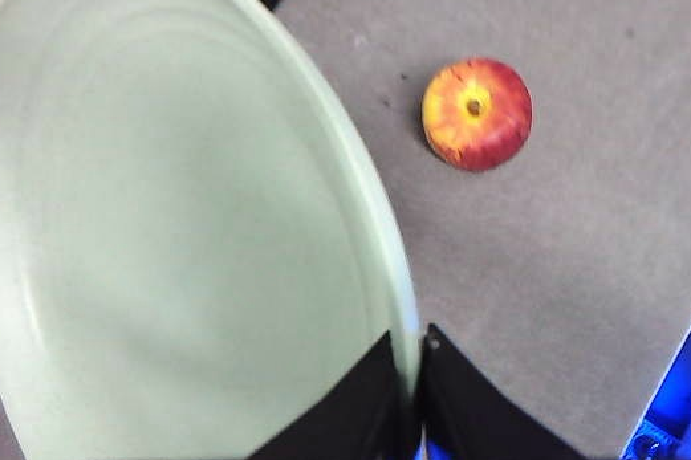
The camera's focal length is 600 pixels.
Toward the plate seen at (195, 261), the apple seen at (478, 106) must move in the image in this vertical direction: down.
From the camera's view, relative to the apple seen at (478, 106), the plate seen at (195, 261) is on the left.
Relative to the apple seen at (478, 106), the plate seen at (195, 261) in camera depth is closer.
